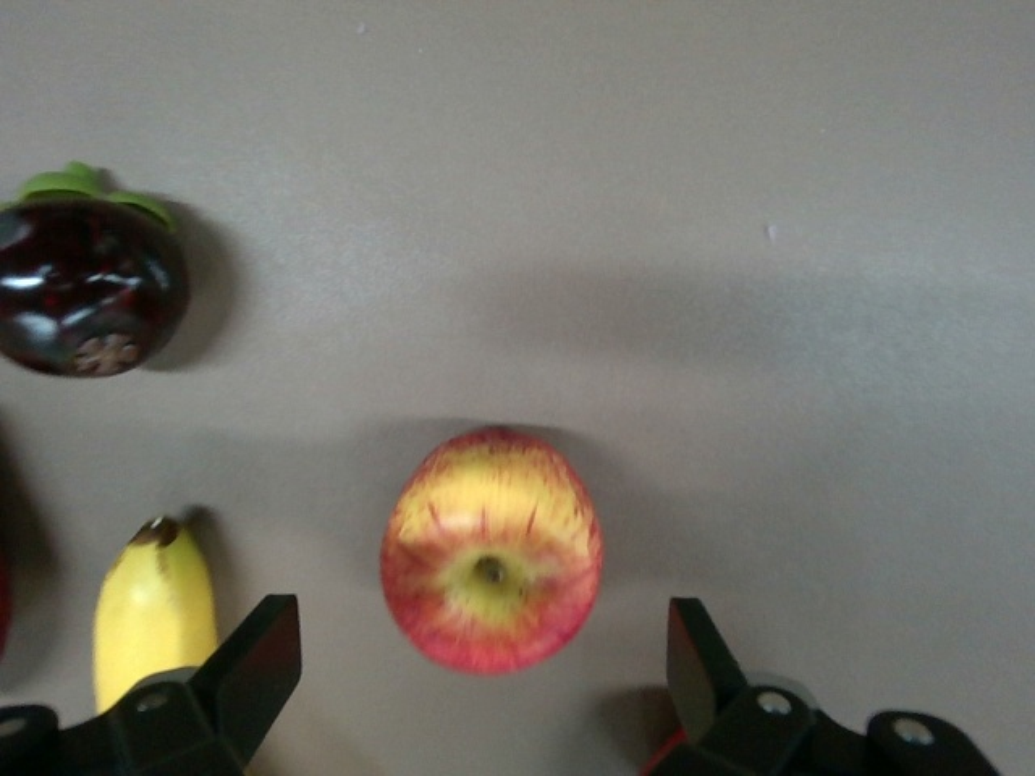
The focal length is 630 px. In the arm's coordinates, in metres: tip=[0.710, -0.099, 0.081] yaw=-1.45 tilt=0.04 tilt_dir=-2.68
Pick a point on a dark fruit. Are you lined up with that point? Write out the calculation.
Dark fruit: at (89, 291)
Going straight down, the gripper lands at: (486, 594)
Offset right in the picture ≈ -0.117 m
Offset up in the picture ≈ 0.091 m
Picture right, in the arm's axes = (cos(yaw), sin(yaw)) = (cos(-1.45), sin(-1.45)) = (0.121, -0.993)
Picture up, in the arm's axes = (-sin(yaw), cos(yaw)) = (0.993, 0.121)
Move = offset right × picture right + offset up × picture up = -0.117 × (0.121, -0.993) + 0.091 × (0.993, 0.121) = (0.076, 0.127) m
Target = tip + move = (0.710, -0.099) + (0.076, 0.127) = (0.786, 0.028) m
Distance to move = √(0.076² + 0.127²) = 0.148 m
Lined up (within 0.02 m)? 0.148 ≥ 0.02, so no
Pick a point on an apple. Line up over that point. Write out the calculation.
Apple: at (494, 552)
Going straight down, the gripper lands at: (486, 594)
Offset right in the picture ≈ 0.002 m
Offset up in the picture ≈ 0.014 m
Picture right, in the arm's axes = (cos(yaw), sin(yaw)) = (cos(-1.45), sin(-1.45)) = (0.121, -0.993)
Picture up, in the arm's axes = (-sin(yaw), cos(yaw)) = (0.993, 0.121)
Move = offset right × picture right + offset up × picture up = 0.002 × (0.121, -0.993) + 0.014 × (0.993, 0.121) = (0.014, 0.000) m
Target = tip + move = (0.710, -0.099) + (0.014, 0.000) = (0.724, -0.099) m
Distance to move = √(0.014² + 0.000²) = 0.014 m
Lined up before moving (within 0.02 m)? 0.014 < 0.02, so yes
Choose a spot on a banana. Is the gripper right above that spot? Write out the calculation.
Banana: at (154, 607)
Going straight down, the gripper lands at: (486, 594)
Offset right in the picture ≈ -0.119 m
Offset up in the picture ≈ -0.018 m
Picture right, in the arm's axes = (cos(yaw), sin(yaw)) = (cos(-1.45), sin(-1.45)) = (0.121, -0.993)
Picture up, in the arm's axes = (-sin(yaw), cos(yaw)) = (0.993, 0.121)
Move = offset right × picture right + offset up × picture up = -0.119 × (0.121, -0.993) + (-0.018) × (0.993, 0.121) = (-0.032, 0.116) m
Target = tip + move = (0.710, -0.099) + (-0.032, 0.116) = (0.678, 0.017) m
Distance to move = √((-0.032)² + 0.116²) = 0.120 m
Lined up (within 0.02 m)? 0.120 ≥ 0.02, so no
